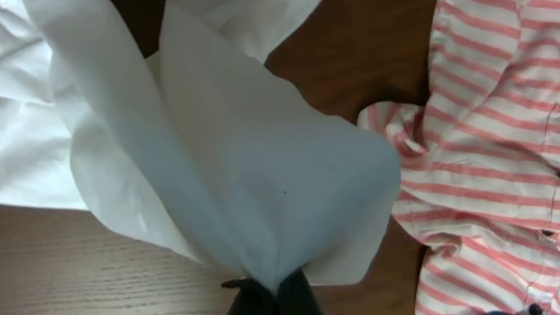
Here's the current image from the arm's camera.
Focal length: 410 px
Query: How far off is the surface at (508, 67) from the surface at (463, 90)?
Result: About 0.061 meters.
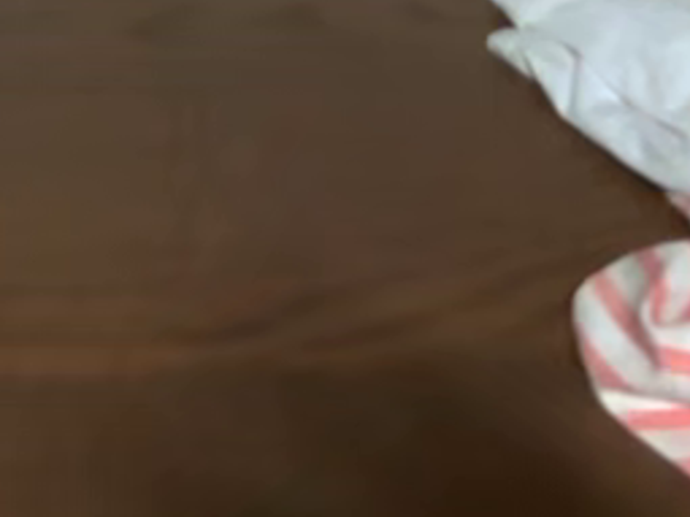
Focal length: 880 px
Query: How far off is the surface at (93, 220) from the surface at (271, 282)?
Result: About 0.090 meters.
